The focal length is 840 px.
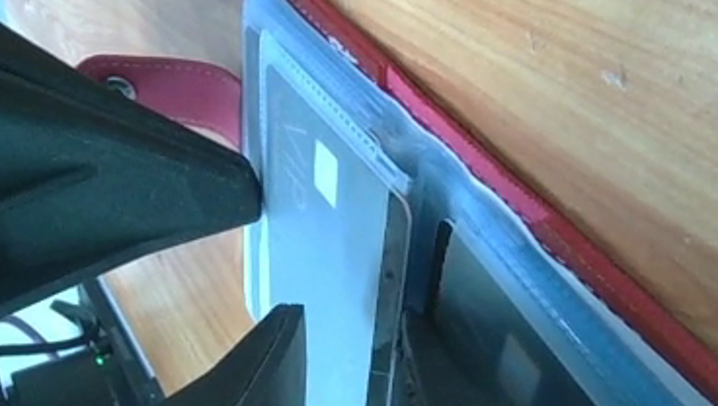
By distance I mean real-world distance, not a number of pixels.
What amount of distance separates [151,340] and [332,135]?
319 millimetres

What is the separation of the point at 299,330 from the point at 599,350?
5.0 centimetres

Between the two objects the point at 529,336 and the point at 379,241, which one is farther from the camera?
the point at 379,241

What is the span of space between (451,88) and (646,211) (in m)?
0.04

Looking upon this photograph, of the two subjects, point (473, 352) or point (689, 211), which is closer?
point (689, 211)

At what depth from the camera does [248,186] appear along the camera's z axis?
0.19 m

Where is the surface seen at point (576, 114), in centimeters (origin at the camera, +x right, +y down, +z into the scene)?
(2.9, -1.2, 11.0)

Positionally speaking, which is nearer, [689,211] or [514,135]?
[689,211]

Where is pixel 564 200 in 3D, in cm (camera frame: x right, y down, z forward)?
(2.9, 0.0, 11.6)

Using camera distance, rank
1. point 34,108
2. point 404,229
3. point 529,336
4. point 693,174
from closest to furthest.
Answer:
point 693,174 → point 529,336 → point 404,229 → point 34,108

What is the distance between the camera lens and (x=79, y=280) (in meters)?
0.19

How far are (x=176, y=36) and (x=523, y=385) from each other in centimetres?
17.7

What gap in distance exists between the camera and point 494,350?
126 mm

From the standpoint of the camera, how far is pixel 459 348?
13.6cm

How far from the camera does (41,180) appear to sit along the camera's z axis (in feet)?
0.59

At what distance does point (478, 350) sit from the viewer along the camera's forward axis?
13.0 centimetres

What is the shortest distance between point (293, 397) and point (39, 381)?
399 mm

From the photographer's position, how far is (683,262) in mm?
100

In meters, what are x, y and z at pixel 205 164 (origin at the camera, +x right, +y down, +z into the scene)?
(-0.033, -0.008, 0.183)

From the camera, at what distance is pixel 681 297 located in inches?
3.99

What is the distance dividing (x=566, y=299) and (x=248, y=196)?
0.303 feet

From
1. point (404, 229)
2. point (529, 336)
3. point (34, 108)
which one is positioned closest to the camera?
point (529, 336)

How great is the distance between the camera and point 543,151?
0.385 ft
